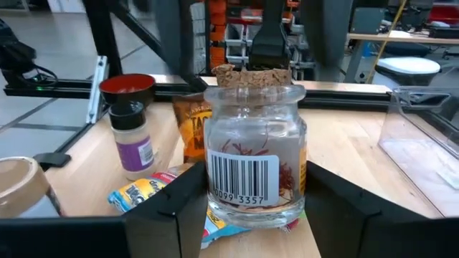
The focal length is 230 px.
### Drawing a vertical line through the jar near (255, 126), how many of the small spice bottle near (126, 113) and the jar lie strictly to its left in the picture: one or none?
one

### Starting at the jar and applying the offset to the small spice bottle near (126, 113) twice, on which side of the small spice bottle near (126, 113) do you land, left or right?
left

### If a torch held at the camera lights two identical objects, which ends up lit more weakly, the jar or the small spice bottle near (126, 113)?
the small spice bottle

### Suppose both were swapped for identical balls at the same spots. Which ball would appear larger, the small spice bottle near (126, 113) or the jar?
the jar

